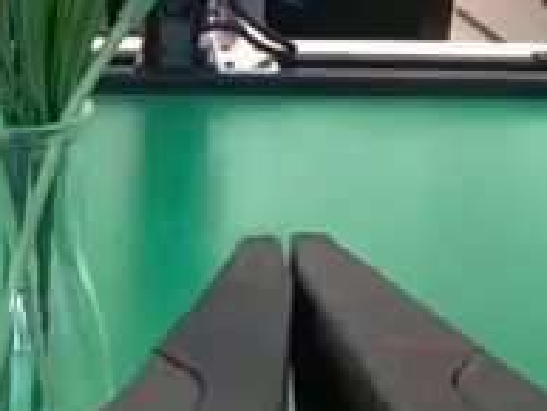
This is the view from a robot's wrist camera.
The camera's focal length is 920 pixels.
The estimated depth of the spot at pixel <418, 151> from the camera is 0.663 m.
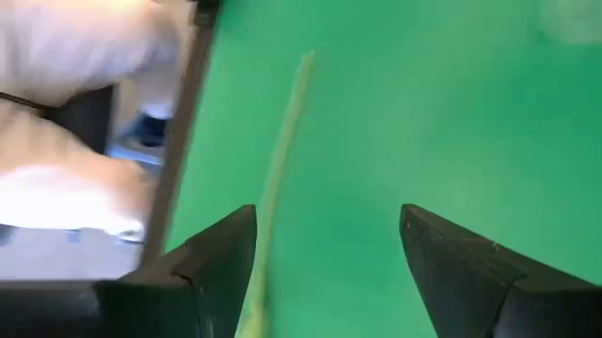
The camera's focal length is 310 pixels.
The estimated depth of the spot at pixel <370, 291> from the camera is 0.234 m.
